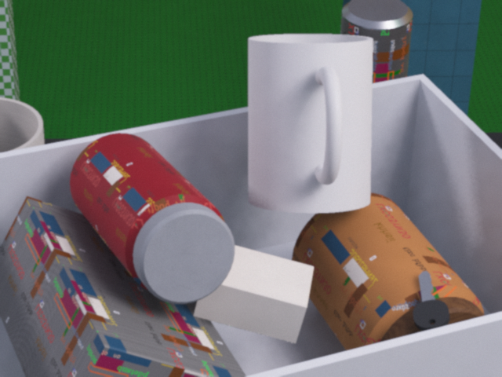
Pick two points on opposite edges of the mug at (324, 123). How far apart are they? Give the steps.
Real size ≈ 7.6 cm
Opposite edges: (249, 123), (371, 123)
Size in pixels = 371 − 249 = 122 px
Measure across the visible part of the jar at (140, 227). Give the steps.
Real size ≈ 5.9 cm
Opposite edges: (115, 254), (187, 181)
Size in pixels = √((187 − 115)² + (254 − 181)²) = 103 px
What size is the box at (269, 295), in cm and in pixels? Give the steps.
Real size ≈ 5.1 cm
Opposite edges: (223, 283), (307, 305)
Size in pixels = √((307 − 223)² + (305 − 283)²) = 87 px
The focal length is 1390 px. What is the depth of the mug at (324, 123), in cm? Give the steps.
Distance = focal length × real size / size in pixels = 1390 × 7.6 / 122 = 86.6 cm
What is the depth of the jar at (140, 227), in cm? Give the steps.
Distance = focal length × real size / size in pixels = 1390 × 5.9 / 103 = 79.6 cm
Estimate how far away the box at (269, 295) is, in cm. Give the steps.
Distance = focal length × real size / size in pixels = 1390 × 5.1 / 87 = 81.5 cm
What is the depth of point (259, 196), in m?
0.869
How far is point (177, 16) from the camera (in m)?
3.422
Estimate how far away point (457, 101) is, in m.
2.368
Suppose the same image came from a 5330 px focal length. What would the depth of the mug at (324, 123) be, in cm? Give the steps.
Distance = focal length × real size / size in pixels = 5330 × 7.6 / 122 = 332.0 cm
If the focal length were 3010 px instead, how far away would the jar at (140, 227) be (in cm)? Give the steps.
Distance = focal length × real size / size in pixels = 3010 × 5.9 / 103 = 172.4 cm
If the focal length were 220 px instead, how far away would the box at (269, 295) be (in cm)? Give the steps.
Distance = focal length × real size / size in pixels = 220 × 5.1 / 87 = 12.9 cm
